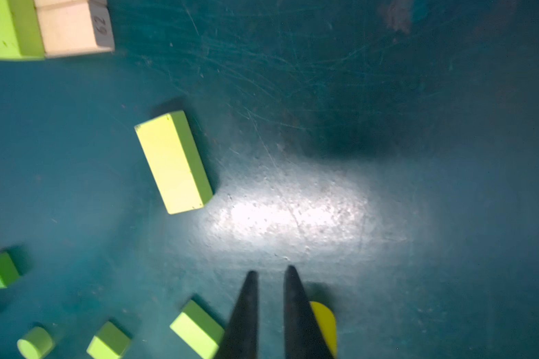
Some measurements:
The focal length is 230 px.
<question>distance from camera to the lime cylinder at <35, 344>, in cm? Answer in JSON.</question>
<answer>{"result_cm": 26.0}</answer>
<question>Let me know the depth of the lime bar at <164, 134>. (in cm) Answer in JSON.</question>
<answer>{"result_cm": 14.7}</answer>
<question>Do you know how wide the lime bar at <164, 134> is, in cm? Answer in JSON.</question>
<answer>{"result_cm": 3.3}</answer>
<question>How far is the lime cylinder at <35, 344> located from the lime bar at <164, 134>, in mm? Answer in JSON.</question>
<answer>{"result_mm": 310}</answer>
